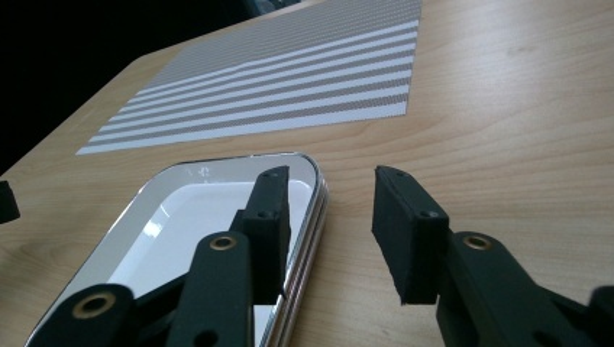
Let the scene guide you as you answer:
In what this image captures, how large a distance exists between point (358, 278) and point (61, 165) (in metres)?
0.46

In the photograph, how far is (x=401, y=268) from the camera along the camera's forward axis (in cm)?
8.2

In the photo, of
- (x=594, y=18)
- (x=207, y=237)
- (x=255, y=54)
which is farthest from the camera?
(x=255, y=54)

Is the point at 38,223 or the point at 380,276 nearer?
the point at 380,276

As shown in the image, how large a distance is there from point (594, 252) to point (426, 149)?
0.308ft

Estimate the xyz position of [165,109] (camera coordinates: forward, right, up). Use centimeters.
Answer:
(42.2, -18.9, 8.6)

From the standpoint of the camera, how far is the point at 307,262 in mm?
156

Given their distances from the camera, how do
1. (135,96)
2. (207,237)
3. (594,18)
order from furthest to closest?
(135,96) > (594,18) > (207,237)

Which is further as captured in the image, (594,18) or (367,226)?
(594,18)

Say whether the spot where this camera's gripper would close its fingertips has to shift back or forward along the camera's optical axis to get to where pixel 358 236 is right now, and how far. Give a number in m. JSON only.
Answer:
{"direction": "forward", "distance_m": 0.061}

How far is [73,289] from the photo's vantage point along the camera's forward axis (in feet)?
0.62

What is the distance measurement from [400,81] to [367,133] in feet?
0.20

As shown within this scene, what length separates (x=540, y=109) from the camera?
0.601ft

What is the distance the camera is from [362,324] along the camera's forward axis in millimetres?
141

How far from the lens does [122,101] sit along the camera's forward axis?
526 millimetres

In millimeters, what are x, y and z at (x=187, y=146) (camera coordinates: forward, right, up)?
(324, -122, 27)

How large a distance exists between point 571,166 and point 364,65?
189 mm

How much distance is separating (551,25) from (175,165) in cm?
29.8

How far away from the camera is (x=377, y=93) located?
0.843 feet

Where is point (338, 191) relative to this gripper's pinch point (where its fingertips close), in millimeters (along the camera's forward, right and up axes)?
(89, 11, -5)

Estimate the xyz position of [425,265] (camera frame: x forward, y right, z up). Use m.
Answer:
(0.077, 0.029, -0.023)

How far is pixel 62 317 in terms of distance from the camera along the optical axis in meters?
0.05

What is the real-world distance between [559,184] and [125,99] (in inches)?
23.02

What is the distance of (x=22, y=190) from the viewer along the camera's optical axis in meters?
0.42

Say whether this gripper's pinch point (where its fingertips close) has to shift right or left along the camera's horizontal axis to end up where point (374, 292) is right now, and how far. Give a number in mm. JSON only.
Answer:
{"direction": "right", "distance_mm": 23}

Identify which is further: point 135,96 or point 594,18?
point 135,96

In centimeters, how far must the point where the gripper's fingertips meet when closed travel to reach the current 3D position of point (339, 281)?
6.8
